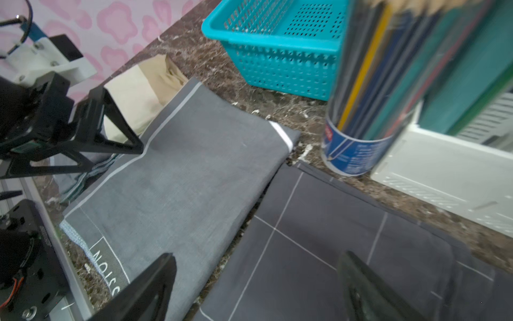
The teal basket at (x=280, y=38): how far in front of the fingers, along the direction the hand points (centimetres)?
17.4cm

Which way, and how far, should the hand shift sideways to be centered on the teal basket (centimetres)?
2.8cm right

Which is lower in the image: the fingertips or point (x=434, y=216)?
the fingertips

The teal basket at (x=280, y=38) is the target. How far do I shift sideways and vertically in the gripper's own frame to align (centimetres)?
2.8cm right, 11.3cm up

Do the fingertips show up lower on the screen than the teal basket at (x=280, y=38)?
yes

